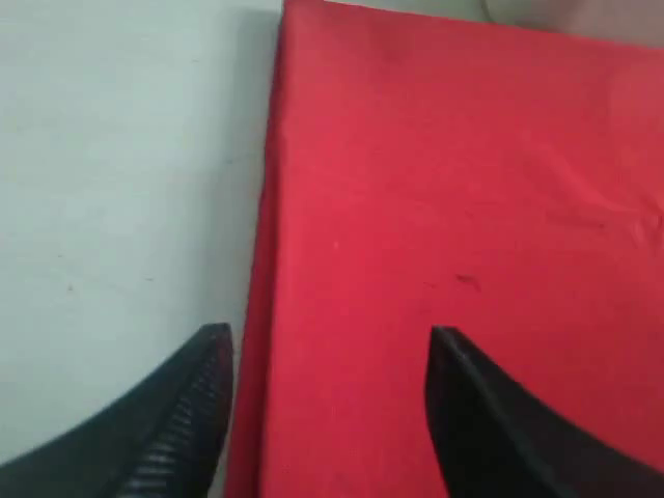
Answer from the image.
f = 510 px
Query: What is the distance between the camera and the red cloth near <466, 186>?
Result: 26.4 cm
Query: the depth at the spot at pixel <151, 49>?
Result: 29.3 cm
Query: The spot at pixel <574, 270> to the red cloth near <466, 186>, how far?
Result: 6.5 cm
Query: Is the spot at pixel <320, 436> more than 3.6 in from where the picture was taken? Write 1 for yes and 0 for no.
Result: 1
